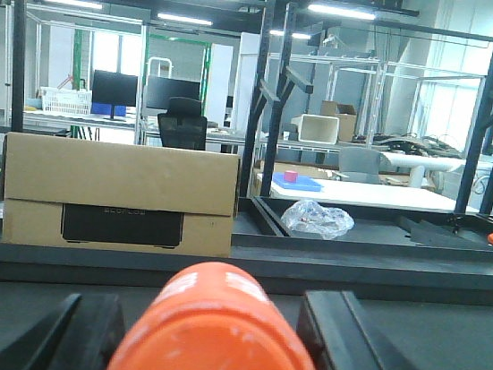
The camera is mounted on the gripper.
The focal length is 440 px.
max dimension of the large cardboard box at (75,193) (inches): 18.1
the large cardboard box at (75,193) width across (inches): 8.6
farther one between the large cardboard box at (75,193) and the orange cylinder at (212,358): large cardboard box
spatial distance the orange cylinder at (212,358) to the large cardboard box at (75,193) (inches): 33.3
